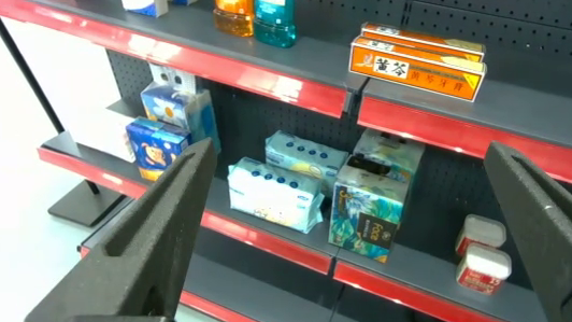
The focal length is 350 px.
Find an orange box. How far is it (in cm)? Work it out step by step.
Location: (445, 74)
Endpoints: (352, 51), (480, 83)
Size in the image = √((480 - 352)² + (83 - 51)²) = 132 px
Actual size ≈ 18.3 cm
Distance = focal length · actual size / size in the image = 350 · 18.3 / 132 = 48.5 cm
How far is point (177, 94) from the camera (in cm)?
80.8
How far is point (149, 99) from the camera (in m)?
0.807
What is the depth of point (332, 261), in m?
0.736
